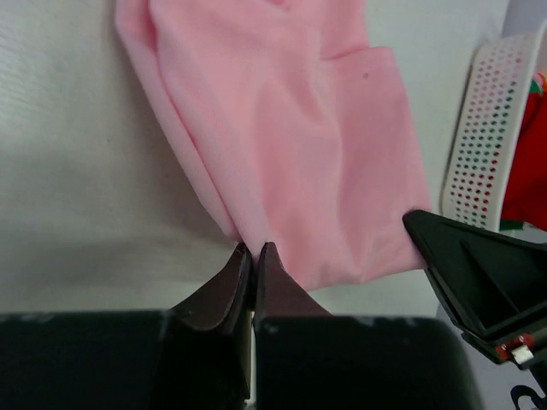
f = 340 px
1. Looking at this photo, would you say the pink cloth at (282, 137) is nearer to the camera than pixel (103, 264)? (Y/N)
N
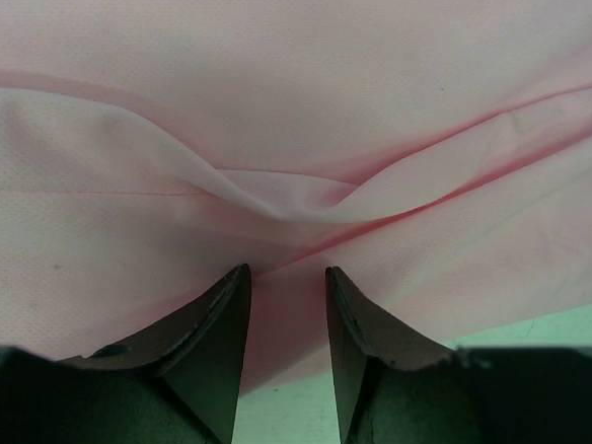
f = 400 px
2. Looking at this photo, would you say pixel (240, 162) is nearer to the camera than pixel (213, 436)? (Y/N)
N
